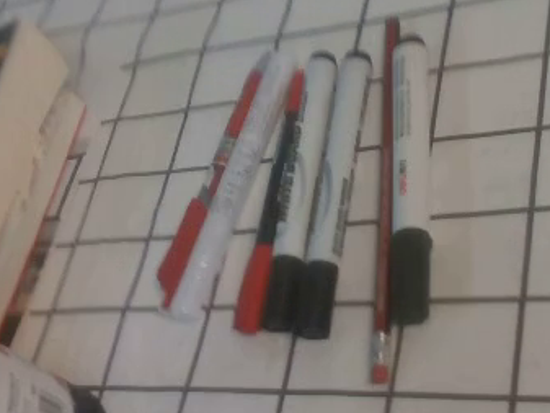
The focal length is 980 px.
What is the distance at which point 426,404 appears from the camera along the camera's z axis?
0.370 m

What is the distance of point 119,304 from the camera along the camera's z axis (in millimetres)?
477

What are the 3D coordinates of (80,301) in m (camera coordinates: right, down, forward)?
(-0.097, 0.047, 0.492)

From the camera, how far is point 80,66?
0.604 m

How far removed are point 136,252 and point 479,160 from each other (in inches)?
6.98

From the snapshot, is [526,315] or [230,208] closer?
[526,315]

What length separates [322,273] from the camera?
1.349 feet

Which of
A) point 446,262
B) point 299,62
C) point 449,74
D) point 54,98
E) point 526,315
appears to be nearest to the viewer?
point 526,315

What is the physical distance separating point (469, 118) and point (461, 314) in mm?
96

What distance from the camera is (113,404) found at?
445 millimetres

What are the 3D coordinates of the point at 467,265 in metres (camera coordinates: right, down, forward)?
(0.077, 0.024, 0.394)

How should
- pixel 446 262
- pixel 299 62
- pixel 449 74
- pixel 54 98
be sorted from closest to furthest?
pixel 446 262
pixel 449 74
pixel 299 62
pixel 54 98

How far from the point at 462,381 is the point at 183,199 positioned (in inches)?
7.28

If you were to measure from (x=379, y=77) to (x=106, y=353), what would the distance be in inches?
7.27

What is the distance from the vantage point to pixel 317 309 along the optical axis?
15.87 inches

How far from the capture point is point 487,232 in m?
0.397

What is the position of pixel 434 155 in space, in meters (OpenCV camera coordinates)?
(0.070, -0.022, 0.432)

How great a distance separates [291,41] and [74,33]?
0.174m

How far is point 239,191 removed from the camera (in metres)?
0.464

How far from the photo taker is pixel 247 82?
505 millimetres

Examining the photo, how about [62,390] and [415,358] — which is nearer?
[415,358]

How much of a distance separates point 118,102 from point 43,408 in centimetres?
21.7
